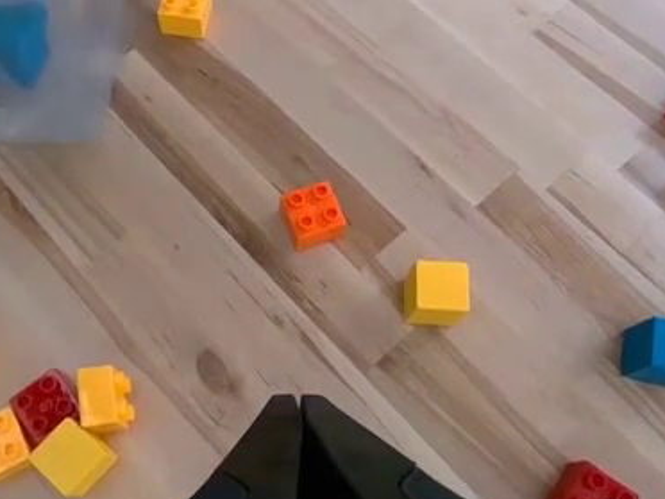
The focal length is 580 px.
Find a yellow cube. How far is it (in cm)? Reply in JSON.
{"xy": [438, 306], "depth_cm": 32.5}
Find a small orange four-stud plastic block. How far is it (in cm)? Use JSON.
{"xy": [311, 208], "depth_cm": 35.7}
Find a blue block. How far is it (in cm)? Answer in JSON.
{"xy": [664, 362], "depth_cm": 31.2}
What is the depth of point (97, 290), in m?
0.363
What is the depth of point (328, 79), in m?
0.406
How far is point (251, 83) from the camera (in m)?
0.407
